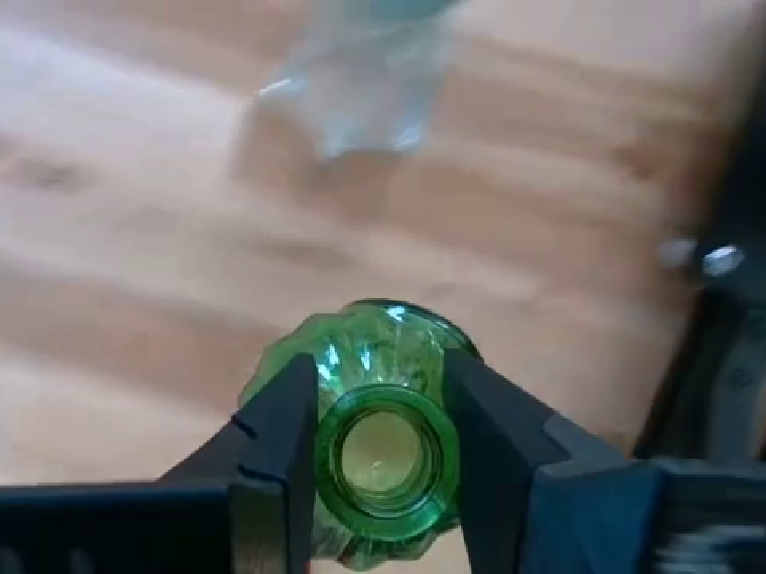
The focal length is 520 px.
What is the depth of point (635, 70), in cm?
20.1
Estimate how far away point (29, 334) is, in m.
0.225
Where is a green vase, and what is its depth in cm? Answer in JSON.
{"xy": [386, 440], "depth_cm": 9.1}
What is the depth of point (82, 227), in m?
0.216
